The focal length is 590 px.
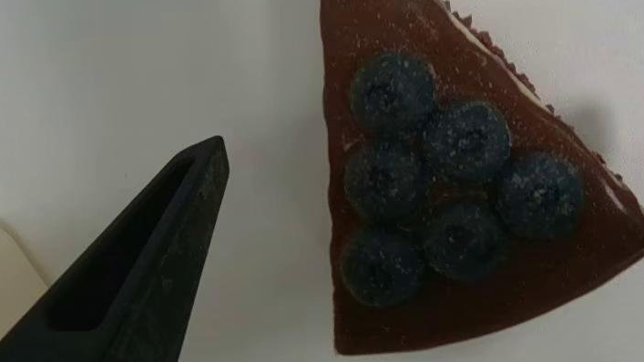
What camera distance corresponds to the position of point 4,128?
190 mm

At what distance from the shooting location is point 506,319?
0.382ft

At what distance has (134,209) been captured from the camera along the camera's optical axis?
100 millimetres

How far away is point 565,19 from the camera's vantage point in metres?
0.143

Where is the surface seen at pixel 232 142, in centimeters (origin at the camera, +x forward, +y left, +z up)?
(17.4, 2.5, 1.1)

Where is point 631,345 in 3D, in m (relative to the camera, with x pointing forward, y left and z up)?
(0.156, -0.087, -0.046)

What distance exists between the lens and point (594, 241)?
0.351 feet

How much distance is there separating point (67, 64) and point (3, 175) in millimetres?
43

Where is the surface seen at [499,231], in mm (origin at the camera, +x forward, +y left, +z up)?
(109, -34, -10)

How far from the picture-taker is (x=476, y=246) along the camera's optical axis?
110 millimetres

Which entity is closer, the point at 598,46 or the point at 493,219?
the point at 493,219

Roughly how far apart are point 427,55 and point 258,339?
11.1 centimetres

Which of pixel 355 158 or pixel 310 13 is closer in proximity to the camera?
pixel 355 158

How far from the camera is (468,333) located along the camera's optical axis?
12.0 centimetres

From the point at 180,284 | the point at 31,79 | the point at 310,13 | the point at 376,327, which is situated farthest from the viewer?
the point at 31,79

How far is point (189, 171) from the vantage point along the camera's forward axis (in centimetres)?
11.1

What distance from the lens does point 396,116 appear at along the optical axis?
110mm

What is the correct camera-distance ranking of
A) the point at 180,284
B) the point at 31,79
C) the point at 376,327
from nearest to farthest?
the point at 180,284
the point at 376,327
the point at 31,79

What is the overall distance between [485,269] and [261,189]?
0.266 ft

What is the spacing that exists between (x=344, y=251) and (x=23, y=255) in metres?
0.116

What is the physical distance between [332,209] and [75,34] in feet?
0.344

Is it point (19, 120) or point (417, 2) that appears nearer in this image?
point (417, 2)

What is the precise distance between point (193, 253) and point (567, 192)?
0.222ft
